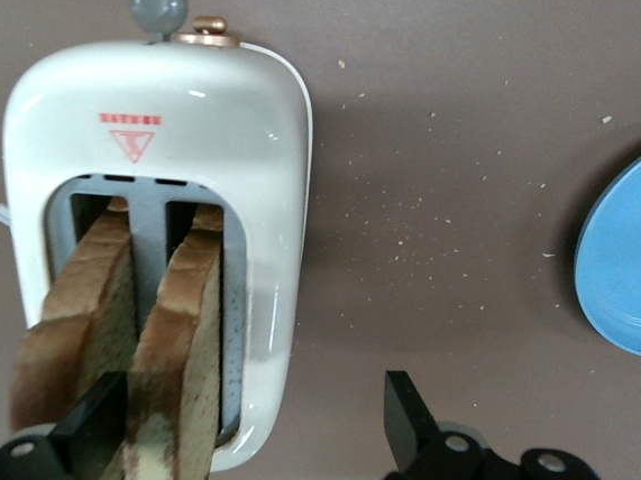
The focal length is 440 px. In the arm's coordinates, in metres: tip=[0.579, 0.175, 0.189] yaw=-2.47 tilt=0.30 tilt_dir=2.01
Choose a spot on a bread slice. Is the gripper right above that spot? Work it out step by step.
Bread slice: at (173, 409)
Going straight down, the gripper lands at: (268, 320)
Gap right in the picture ≈ -0.024 m
Gap up in the picture ≈ 0.009 m (as if seen from straight overhead; perspective puts the point's pixel below the landing spot)
Picture right, in the arm's axes = (cos(yaw), sin(yaw)) = (cos(-2.47), sin(-2.47)) = (-0.783, -0.622)
Picture up, in the arm's axes = (-sin(yaw), cos(yaw)) = (0.622, -0.783)
Move = gap right * picture right + gap up * picture up = -0.024 * (-0.783, -0.622) + 0.009 * (0.622, -0.783) = (0.024, 0.008) m
Target = tip + move = (0.579, 0.175) + (0.024, 0.008) = (0.603, 0.183) m
Distance to move = sqrt(0.024^2 + 0.008^2) = 0.025 m
Lined up (within 0.02 m)? 0.025 >= 0.02, so no
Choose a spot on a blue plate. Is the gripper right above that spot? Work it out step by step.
Blue plate: at (607, 271)
Going straight down, the gripper lands at: (268, 320)
Gap right in the picture ≈ 0.256 m
Gap up in the picture ≈ -0.058 m (as if seen from straight overhead; perspective puts the point's pixel above the landing spot)
Picture right, in the arm's axes = (cos(yaw), sin(yaw)) = (cos(-2.47), sin(-2.47)) = (-0.783, -0.622)
Picture up, in the arm's axes = (-sin(yaw), cos(yaw)) = (0.622, -0.783)
Move = gap right * picture right + gap up * picture up = 0.256 * (-0.783, -0.622) + (-0.058) * (0.622, -0.783) = (-0.237, -0.114) m
Target = tip + move = (0.579, 0.175) + (-0.237, -0.114) = (0.342, 0.061) m
Distance to move = sqrt((-0.237)^2 + (-0.114)^2) = 0.263 m
Lined up (within 0.02 m)? 0.263 >= 0.02, so no
